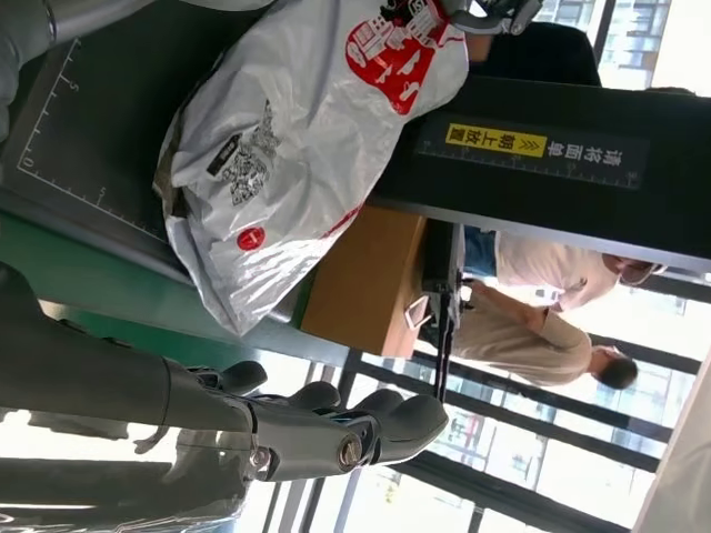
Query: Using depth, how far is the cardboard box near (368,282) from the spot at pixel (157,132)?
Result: 385 millimeters
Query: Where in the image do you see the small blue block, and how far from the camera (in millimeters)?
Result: not in the image
